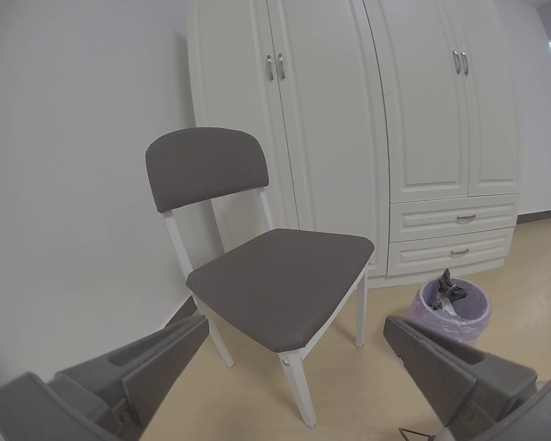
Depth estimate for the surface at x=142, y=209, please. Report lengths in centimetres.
It's roughly 75 cm from the lens.
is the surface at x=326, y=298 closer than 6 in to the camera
No
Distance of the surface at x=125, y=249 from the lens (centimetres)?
65 cm from the camera.
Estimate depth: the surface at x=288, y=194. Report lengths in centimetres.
I'd estimate 82 cm.
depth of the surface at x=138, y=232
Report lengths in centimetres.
72 cm from the camera.
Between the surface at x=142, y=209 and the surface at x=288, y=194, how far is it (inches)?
The distance is about 25 in.
